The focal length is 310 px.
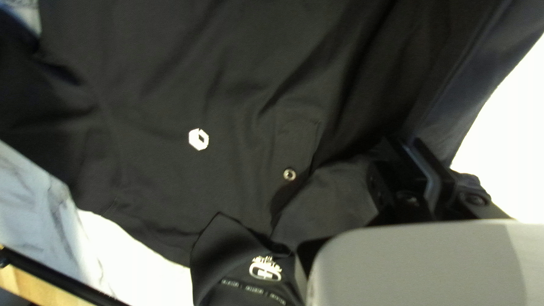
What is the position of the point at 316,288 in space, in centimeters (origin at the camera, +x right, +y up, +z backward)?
(1.0, -2.9, -6.9)

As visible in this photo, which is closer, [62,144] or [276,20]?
[276,20]

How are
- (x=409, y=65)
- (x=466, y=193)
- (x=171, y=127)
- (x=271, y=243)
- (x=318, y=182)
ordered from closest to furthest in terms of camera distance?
(x=466, y=193) → (x=409, y=65) → (x=318, y=182) → (x=171, y=127) → (x=271, y=243)

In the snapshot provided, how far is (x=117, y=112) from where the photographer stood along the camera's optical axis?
0.302m

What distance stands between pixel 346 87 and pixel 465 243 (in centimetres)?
17.8

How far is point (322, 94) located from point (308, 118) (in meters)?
0.023

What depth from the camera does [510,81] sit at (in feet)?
0.677

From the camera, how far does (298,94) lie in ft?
0.801

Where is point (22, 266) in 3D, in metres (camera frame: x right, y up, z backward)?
(-0.406, -0.171, -0.494)

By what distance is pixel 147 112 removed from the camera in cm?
29.3

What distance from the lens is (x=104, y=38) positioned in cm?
26.6

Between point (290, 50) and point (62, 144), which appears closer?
point (290, 50)

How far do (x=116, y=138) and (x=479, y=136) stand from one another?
1.081ft

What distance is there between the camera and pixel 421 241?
7.3 cm

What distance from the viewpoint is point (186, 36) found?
0.811 ft

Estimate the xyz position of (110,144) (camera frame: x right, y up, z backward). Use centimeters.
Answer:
(-17.3, 1.7, -32.3)

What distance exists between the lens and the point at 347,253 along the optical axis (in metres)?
0.071

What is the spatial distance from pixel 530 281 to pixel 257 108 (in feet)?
0.727

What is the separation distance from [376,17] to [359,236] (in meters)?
0.182

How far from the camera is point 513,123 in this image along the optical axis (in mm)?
218

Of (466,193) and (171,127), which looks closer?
(466,193)

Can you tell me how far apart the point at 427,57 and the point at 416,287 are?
0.622 ft

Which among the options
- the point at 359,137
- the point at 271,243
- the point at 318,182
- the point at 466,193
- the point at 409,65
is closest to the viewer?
the point at 466,193
